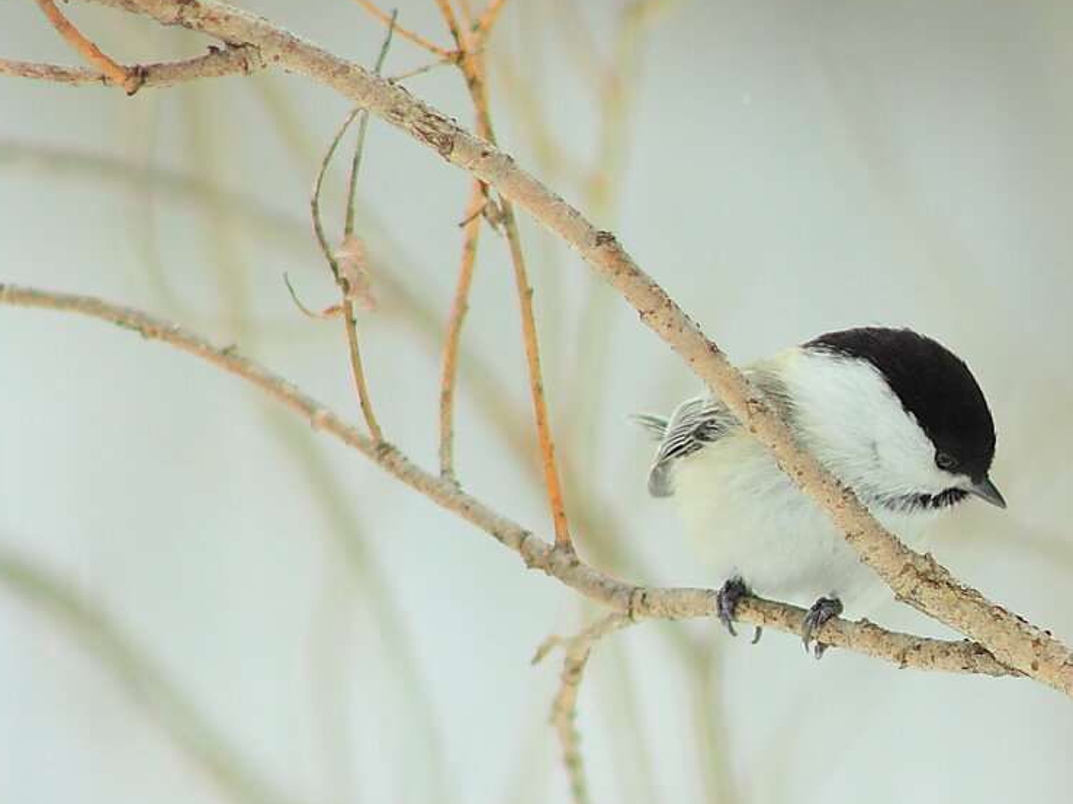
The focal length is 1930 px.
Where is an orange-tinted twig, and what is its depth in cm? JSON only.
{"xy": [536, 380], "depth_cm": 28.4}
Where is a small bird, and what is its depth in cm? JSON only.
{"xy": [855, 434], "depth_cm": 35.6}
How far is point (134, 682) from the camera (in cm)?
49.8
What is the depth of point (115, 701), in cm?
51.5
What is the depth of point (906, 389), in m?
0.35
